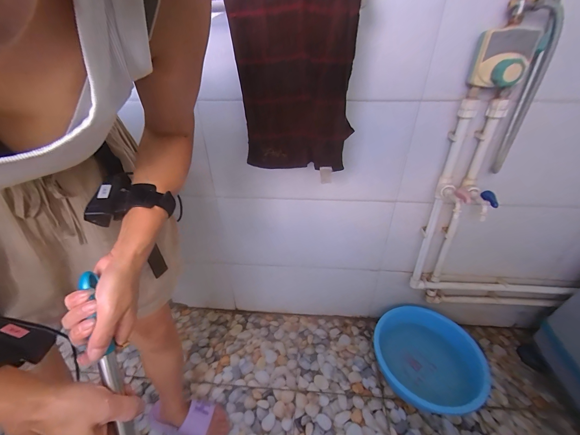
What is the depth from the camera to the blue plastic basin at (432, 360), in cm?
91.2
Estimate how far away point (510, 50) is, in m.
0.477
